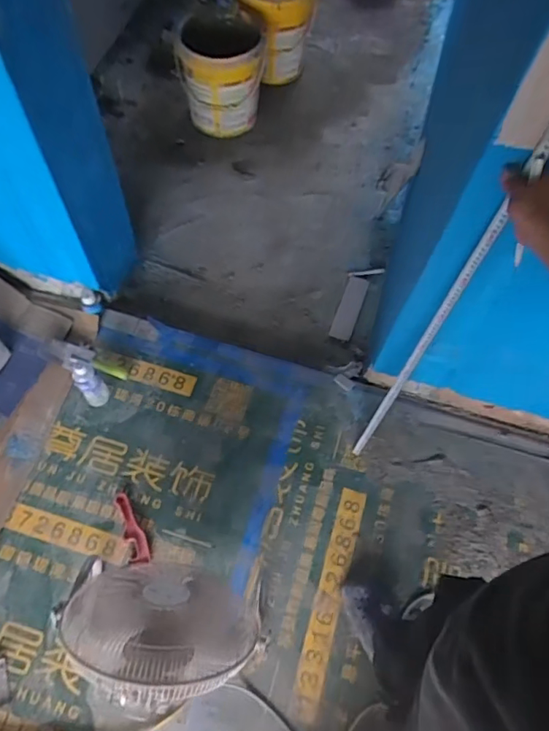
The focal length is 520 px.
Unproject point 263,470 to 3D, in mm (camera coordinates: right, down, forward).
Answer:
(-32, 294, 1450)

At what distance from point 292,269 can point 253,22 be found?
1.045 m

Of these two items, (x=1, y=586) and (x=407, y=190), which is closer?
(x=1, y=586)

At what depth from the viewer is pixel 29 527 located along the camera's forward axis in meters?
1.336

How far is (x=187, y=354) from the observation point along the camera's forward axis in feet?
5.181

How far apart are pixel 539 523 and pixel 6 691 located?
139.8cm

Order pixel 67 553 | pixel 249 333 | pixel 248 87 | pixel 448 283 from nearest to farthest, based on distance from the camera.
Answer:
pixel 448 283, pixel 67 553, pixel 249 333, pixel 248 87

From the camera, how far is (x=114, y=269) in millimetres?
1523

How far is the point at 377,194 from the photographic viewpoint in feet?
6.570

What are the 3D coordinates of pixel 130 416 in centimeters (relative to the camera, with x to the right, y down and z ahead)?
(-41.0, 14.7, 148.1)

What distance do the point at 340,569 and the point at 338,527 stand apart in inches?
4.15

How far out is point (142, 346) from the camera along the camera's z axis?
62.76 inches

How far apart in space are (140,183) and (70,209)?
0.591 m

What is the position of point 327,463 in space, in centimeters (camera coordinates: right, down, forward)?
(15.0, 27.9, 147.7)

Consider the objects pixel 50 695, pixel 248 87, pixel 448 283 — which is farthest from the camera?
pixel 248 87

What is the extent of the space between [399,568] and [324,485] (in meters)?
0.285

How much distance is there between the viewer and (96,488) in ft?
4.567

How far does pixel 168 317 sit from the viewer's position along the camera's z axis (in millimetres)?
1727

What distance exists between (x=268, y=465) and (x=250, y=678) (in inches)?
20.15

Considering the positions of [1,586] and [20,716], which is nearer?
[20,716]

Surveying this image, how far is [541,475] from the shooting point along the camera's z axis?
1.491 meters

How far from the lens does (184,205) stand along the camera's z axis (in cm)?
185.8

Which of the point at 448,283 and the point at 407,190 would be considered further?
the point at 407,190
